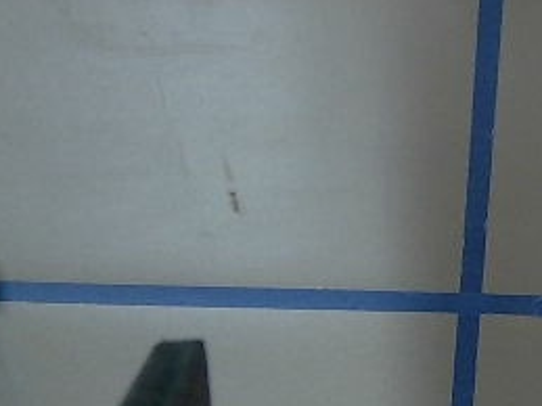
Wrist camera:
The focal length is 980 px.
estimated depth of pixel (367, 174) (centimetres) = 40.6
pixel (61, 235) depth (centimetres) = 43.3
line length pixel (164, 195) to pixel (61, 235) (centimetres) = 4.7
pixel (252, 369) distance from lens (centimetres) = 44.6
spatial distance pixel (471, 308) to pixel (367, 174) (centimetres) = 7.6
